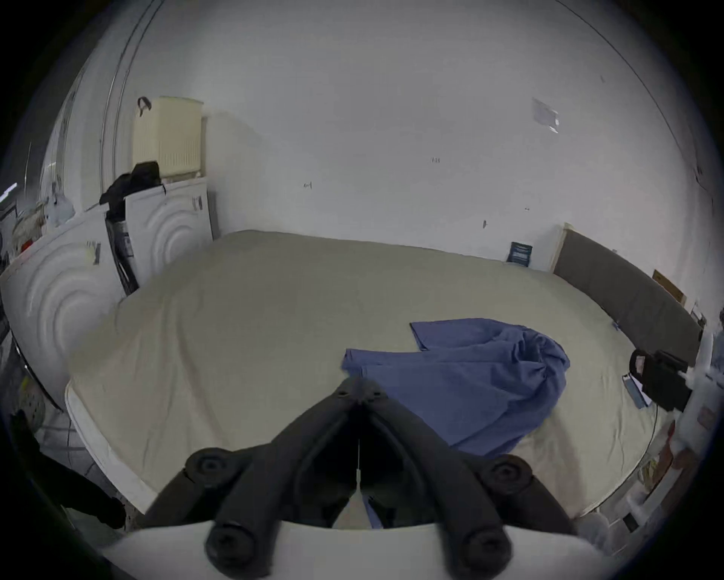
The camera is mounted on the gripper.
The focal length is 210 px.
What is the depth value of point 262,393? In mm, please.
295 millimetres, roughly.
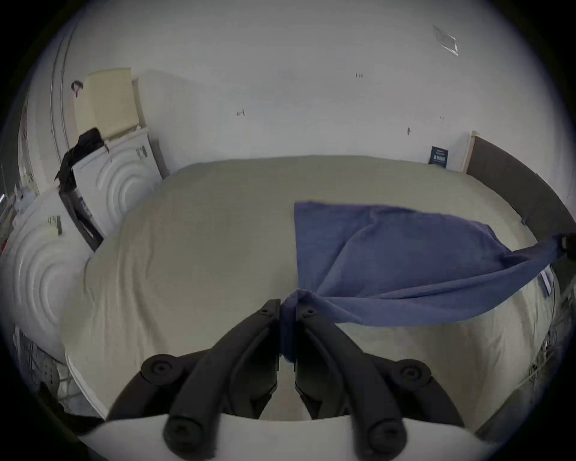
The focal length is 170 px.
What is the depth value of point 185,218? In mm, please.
436 millimetres, roughly.
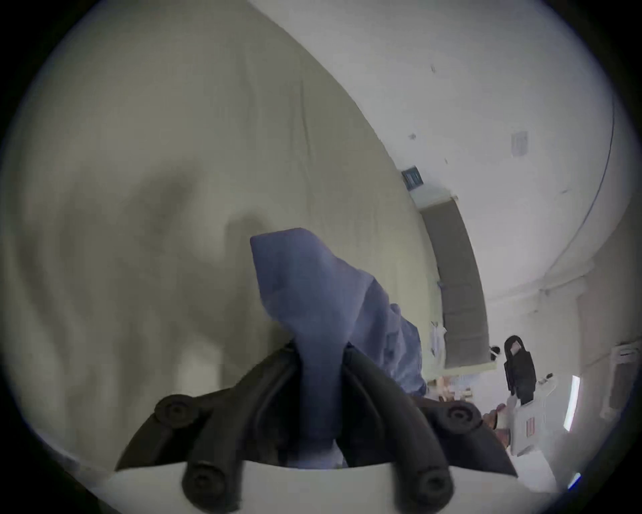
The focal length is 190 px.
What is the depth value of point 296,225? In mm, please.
186 millimetres, roughly.
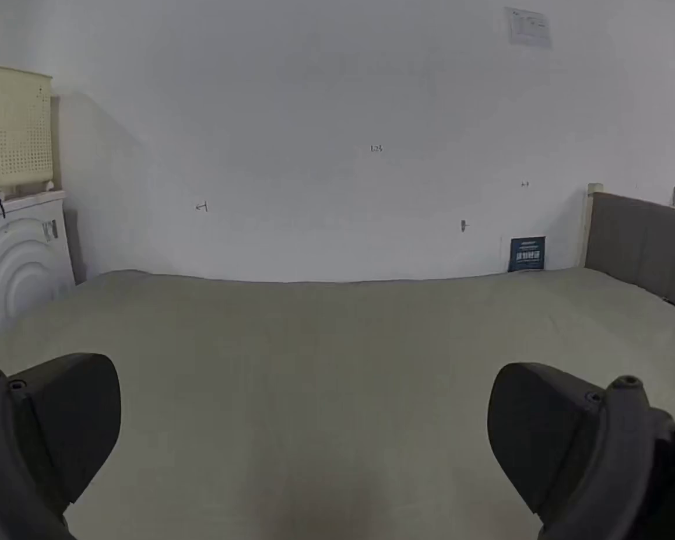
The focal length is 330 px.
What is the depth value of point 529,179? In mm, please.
1127 millimetres, roughly.
